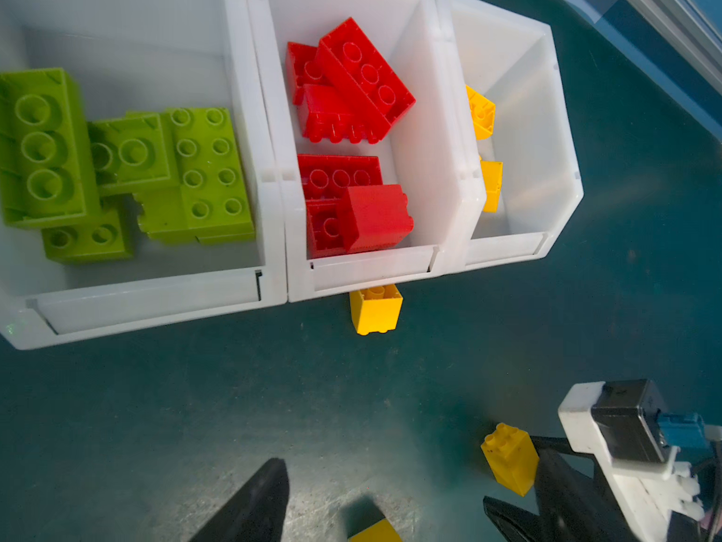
the yellow lego at pixel (509,449) - width:
1.6 inches
direct distance the yellow lego at pixel (509,449)–the yellow brick at pixel (480,106):
11.3 inches
the yellow lego at pixel (509,449) depth:
10.5 inches
